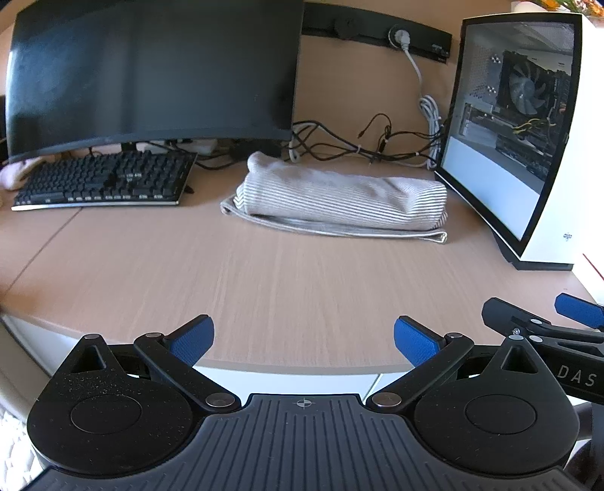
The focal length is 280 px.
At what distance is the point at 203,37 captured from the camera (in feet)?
1.139

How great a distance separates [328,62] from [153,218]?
49.8 cm

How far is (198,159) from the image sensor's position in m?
0.573

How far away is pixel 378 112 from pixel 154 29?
0.524 metres

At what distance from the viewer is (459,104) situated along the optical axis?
49.8cm

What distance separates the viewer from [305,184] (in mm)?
364

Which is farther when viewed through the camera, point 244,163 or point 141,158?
point 244,163

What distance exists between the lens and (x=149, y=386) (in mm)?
60

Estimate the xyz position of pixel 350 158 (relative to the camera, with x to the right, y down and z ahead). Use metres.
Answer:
(0.113, -0.213, 0.641)

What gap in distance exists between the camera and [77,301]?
239 mm

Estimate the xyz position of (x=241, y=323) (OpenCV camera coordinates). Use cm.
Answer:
(-5.7, 7.0, 25.4)

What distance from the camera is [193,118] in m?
0.418

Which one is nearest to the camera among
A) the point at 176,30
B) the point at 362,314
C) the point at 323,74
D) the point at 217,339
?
the point at 217,339

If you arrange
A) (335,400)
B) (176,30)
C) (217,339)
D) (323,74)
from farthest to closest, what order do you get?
(323,74), (176,30), (217,339), (335,400)

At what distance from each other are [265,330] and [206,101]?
1.234ft

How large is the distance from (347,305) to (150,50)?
1.684 feet

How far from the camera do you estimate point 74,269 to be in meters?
0.276

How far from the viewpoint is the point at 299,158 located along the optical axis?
0.611m

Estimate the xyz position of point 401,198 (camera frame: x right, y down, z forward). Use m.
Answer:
(0.138, -0.070, 0.376)

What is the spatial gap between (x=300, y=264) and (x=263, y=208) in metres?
0.092

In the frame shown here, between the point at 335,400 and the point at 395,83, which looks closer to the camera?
the point at 335,400

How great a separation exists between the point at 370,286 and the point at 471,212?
0.346 m

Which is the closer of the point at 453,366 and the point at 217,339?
the point at 453,366
